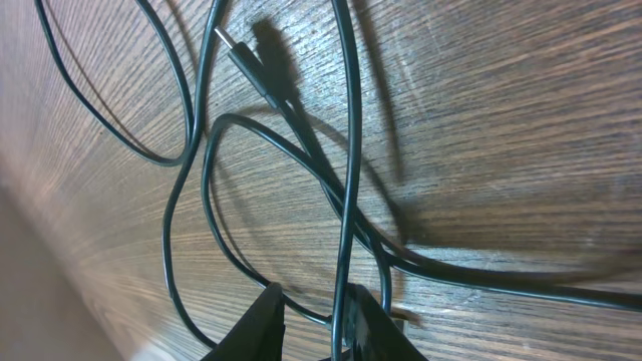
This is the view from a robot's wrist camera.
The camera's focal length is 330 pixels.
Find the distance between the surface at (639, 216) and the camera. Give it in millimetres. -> 62mm
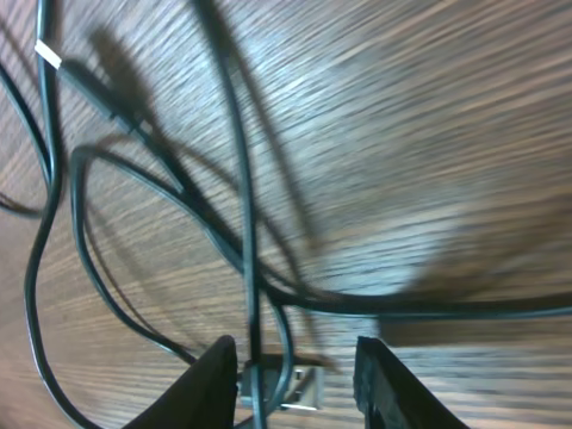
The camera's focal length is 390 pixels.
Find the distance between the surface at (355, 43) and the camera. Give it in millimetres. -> 65mm
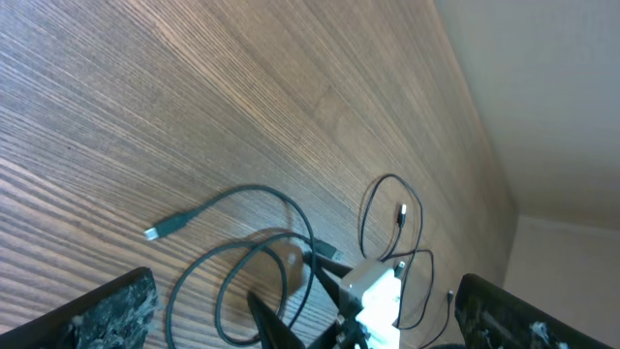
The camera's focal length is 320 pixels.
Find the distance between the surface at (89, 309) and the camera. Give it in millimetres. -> 67mm
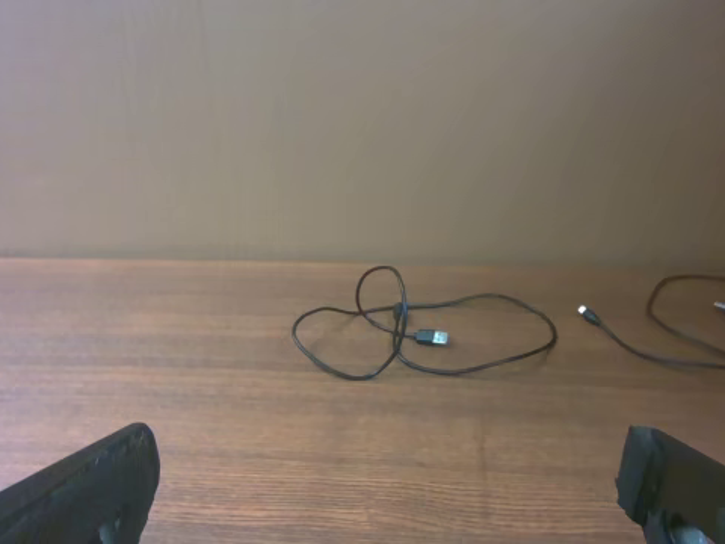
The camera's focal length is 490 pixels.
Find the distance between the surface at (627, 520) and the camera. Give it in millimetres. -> 287mm
